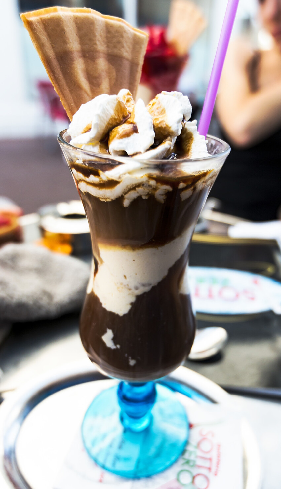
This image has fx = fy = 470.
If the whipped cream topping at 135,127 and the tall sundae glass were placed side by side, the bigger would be the tall sundae glass.
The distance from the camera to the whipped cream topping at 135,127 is 23.9 cm.
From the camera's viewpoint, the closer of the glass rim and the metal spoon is the glass rim.
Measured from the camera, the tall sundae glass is 26.9 cm away.
